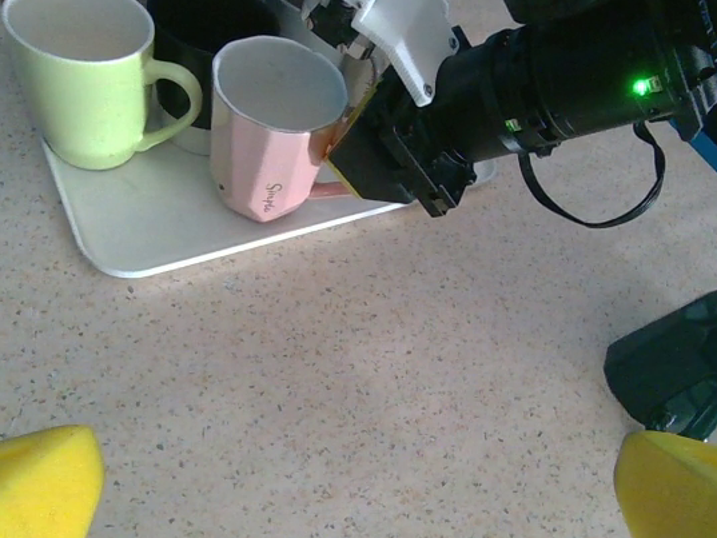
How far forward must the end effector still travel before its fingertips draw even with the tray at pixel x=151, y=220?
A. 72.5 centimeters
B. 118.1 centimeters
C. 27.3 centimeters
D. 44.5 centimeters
C
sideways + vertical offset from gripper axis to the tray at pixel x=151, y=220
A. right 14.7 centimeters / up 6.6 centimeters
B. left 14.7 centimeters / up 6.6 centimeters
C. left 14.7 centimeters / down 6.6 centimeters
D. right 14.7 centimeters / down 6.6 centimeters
C
